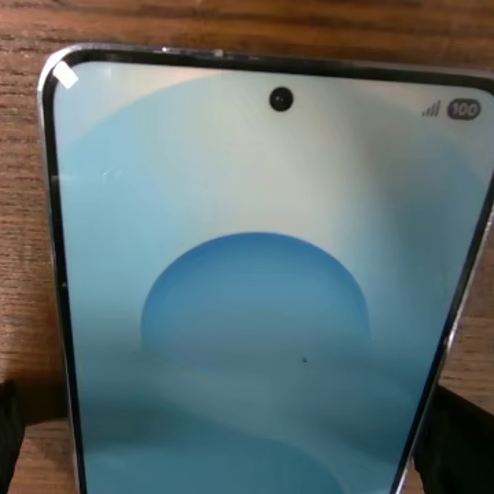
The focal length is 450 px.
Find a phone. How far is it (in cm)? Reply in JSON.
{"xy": [273, 185], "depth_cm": 7.0}
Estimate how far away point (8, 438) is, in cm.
8.8
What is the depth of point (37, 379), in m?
0.094
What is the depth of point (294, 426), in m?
0.088
